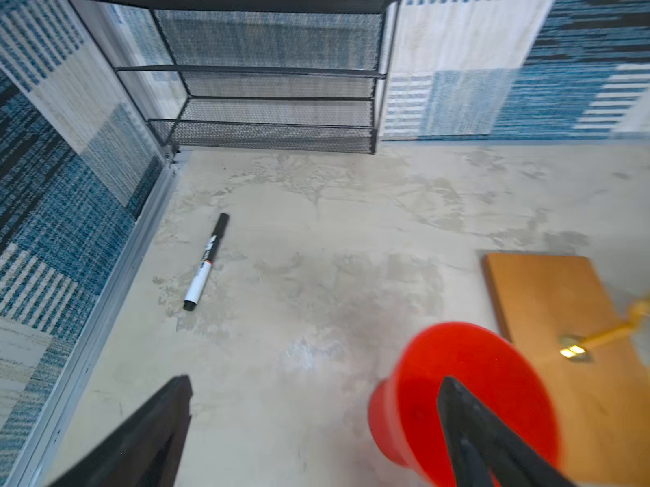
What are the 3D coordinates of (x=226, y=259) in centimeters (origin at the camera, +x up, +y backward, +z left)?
(-2.1, -39.3, 14.6)

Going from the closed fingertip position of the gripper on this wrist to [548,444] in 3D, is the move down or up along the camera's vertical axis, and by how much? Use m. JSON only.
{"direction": "down", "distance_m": 0.046}

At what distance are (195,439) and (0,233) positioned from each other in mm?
304

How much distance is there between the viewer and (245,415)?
0.293 metres

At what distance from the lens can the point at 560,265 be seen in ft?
1.155

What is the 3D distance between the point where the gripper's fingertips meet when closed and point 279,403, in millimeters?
237

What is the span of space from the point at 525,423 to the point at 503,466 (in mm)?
111

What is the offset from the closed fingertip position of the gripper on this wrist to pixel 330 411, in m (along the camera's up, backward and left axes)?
(-0.118, -0.199, -0.010)

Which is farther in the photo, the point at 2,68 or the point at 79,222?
the point at 79,222

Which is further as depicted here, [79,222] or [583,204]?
[583,204]

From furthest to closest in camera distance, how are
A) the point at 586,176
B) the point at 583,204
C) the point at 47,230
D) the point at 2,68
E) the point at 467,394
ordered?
the point at 586,176 > the point at 583,204 > the point at 47,230 > the point at 2,68 > the point at 467,394

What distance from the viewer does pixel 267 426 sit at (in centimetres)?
28.9

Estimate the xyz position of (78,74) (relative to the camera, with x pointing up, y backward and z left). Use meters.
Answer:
(0.229, -0.369, 0.356)

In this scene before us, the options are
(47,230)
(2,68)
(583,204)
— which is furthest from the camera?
(583,204)

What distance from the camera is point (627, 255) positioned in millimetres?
382

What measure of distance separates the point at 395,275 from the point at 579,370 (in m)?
0.198

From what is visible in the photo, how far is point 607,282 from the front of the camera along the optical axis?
36.3 cm

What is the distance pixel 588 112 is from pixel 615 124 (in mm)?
62

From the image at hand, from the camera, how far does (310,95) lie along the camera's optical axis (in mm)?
443

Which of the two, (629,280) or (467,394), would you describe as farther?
(629,280)

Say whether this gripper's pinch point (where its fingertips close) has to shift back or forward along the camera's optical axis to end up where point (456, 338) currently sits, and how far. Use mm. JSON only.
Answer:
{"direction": "forward", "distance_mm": 74}

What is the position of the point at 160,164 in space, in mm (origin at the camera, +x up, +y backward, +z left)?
(156, -558, 350)

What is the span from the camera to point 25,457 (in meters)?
0.314

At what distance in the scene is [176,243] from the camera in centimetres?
40.9

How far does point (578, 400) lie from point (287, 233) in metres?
0.365

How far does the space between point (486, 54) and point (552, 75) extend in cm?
12.0

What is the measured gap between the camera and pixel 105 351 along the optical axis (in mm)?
330
